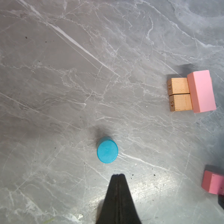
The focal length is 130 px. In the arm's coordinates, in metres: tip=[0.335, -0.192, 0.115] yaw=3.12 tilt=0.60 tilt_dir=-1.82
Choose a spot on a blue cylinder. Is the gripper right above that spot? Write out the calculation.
Blue cylinder: pixel (107, 149)
Where the gripper would land: (108, 158)
Error right in the image ≈ -0.002 m
Error up in the image ≈ 0.010 m
Image right, in the arm's axes = (cos(yaw), sin(yaw)) = (cos(3.12), sin(3.12)) = (-1.000, 0.022)
Image up, in the arm's axes = (-sin(yaw), cos(yaw)) = (-0.022, -1.000)
Move = error right × image right + error up × image up = -0.002 × (-1.000, 0.022) + 0.010 × (-0.022, -1.000) = (0.002, -0.010) m
New position = tip + move = (0.335, -0.192) + (0.002, -0.010) = (0.337, -0.202) m
Length of the move = √(0.002² + (-0.010)²) = 0.010 m
Lined up (within 0.02 m)? 0.010 < 0.02, so yes
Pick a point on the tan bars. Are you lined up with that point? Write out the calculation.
Tan bars: pixel (179, 97)
Where the gripper would land: (108, 158)
Error right in the image ≈ 0.114 m
Error up in the image ≈ 0.081 m
Image right, in the arm's axes = (cos(yaw), sin(yaw)) = (cos(3.12), sin(3.12)) = (-1.000, 0.022)
Image up, in the arm's axes = (-sin(yaw), cos(yaw)) = (-0.022, -1.000)
Move = error right × image right + error up × image up = 0.114 × (-1.000, 0.022) + 0.081 × (-0.022, -1.000) = (-0.116, -0.078) m
New position = tip + move = (0.335, -0.192) + (-0.116, -0.078) = (0.219, -0.270) m
Length of the move = √((-0.116)² + (-0.078)²) = 0.140 m
Lined up (within 0.02 m)? 0.140 ≥ 0.02, so no
